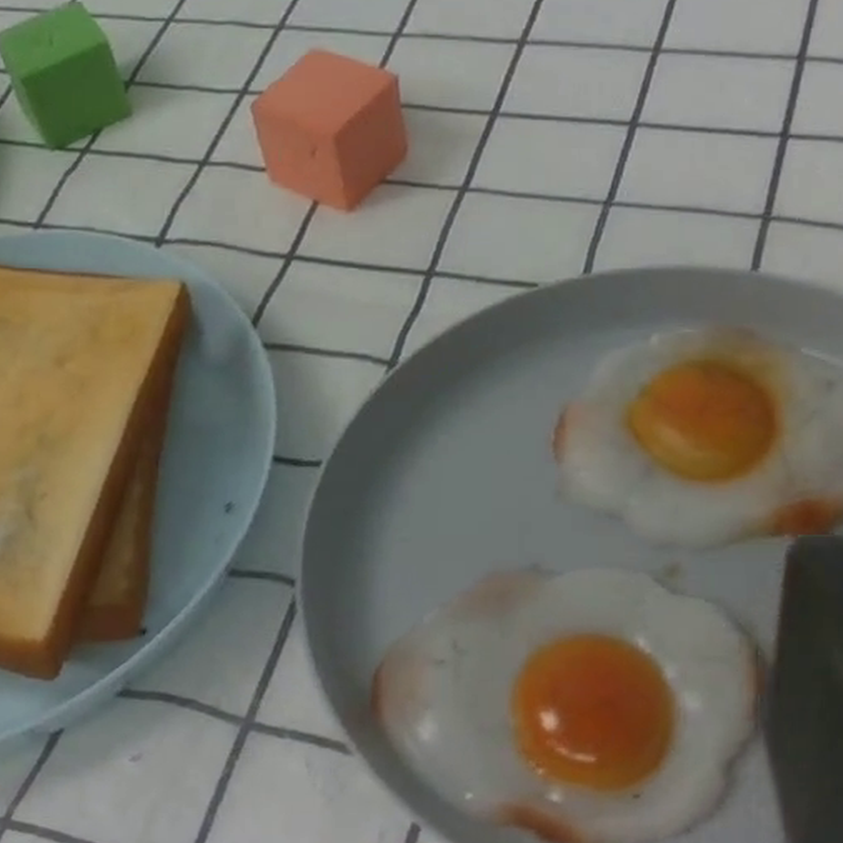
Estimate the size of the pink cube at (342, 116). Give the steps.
True size ≈ 5.5 cm
Edges: (276, 183), (388, 71)
Size in pixels = √((388 − 276)² + (183 − 71)²) = 158 px
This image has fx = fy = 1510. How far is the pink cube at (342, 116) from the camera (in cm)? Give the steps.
Distance from the camera = focal length × true size / size in pixels = 1510 × 5.5 / 158 = 52.6 cm
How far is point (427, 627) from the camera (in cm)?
37.8
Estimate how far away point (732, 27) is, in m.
0.54
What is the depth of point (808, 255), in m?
0.45
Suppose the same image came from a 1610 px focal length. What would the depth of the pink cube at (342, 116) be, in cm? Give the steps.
Distance from the camera = focal length × true size / size in pixels = 1610 × 5.5 / 158 = 56.0 cm
